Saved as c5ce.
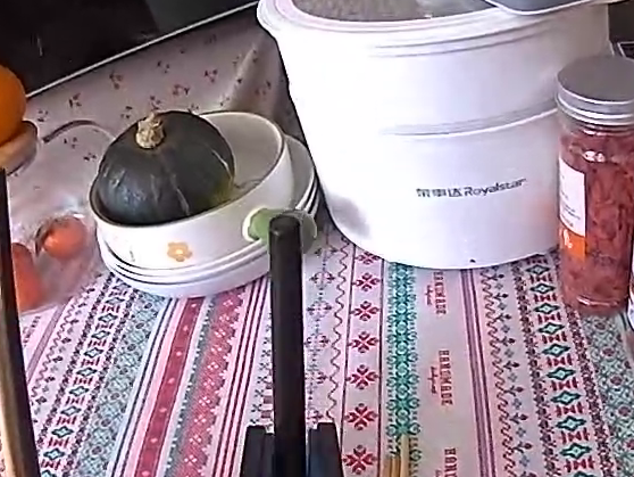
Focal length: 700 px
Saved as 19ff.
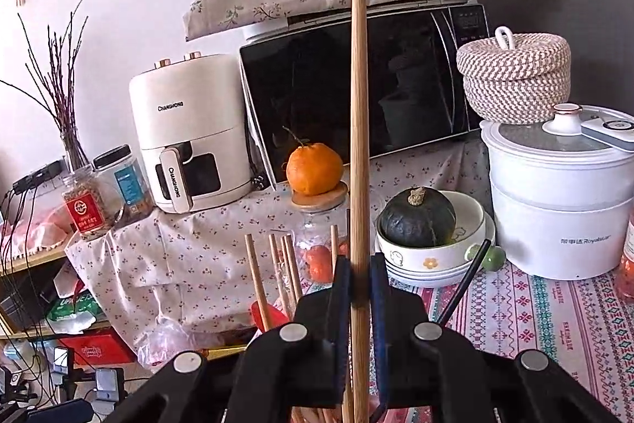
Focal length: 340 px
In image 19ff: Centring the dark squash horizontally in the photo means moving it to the left.
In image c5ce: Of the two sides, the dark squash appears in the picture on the left.
